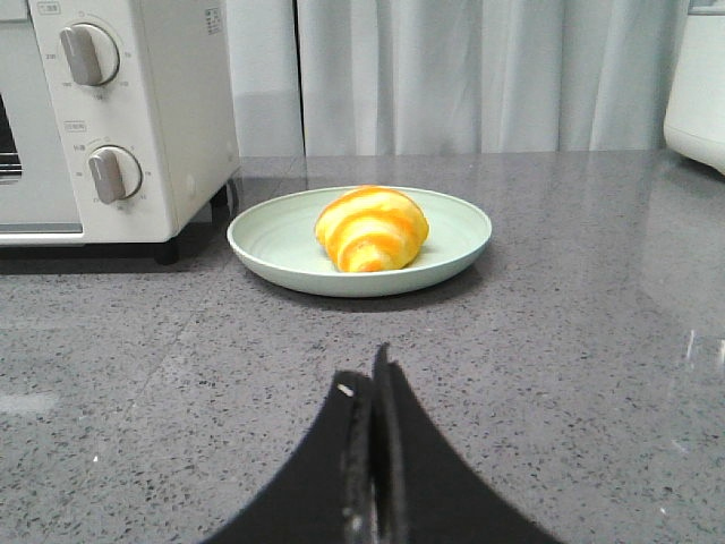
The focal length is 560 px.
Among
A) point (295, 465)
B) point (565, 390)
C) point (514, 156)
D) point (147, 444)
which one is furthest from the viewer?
point (514, 156)

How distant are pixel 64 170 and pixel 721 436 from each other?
40.3 centimetres

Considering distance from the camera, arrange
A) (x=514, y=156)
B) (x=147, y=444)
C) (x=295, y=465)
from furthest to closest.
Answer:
(x=514, y=156), (x=147, y=444), (x=295, y=465)

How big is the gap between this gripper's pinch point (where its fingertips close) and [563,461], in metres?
0.148

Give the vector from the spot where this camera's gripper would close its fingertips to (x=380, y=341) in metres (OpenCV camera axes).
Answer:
(0.009, 0.015, 0.202)

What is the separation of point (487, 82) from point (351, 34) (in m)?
0.180

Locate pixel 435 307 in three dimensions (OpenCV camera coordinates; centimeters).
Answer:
(4.9, 3.1, 35.4)

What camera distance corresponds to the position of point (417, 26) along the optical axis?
0.672 m

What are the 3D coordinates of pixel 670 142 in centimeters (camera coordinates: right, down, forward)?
(35.6, -13.3, 64.4)

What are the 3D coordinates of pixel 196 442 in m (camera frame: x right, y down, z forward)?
(-0.071, 0.081, 0.246)

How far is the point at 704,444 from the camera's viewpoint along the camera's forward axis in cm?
23.6

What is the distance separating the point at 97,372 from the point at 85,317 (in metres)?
0.067

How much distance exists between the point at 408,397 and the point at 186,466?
16.9cm

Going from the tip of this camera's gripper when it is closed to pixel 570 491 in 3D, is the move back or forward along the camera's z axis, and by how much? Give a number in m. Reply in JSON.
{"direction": "forward", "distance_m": 0.099}

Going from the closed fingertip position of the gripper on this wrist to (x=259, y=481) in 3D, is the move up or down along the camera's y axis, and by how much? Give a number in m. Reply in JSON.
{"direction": "down", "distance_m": 0.057}

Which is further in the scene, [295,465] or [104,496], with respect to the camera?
[104,496]

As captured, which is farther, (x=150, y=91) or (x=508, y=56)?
(x=508, y=56)

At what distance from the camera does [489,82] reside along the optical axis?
2.321ft

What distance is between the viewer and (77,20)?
0.338m

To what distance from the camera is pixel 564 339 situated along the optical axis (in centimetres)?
31.5

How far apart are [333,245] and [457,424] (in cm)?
17.2

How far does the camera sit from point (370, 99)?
28.08 inches

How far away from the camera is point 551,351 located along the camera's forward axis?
0.304 m

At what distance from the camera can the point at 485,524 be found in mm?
64

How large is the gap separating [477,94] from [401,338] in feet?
1.585

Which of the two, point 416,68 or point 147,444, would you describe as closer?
point 147,444

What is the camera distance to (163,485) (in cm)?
22.4
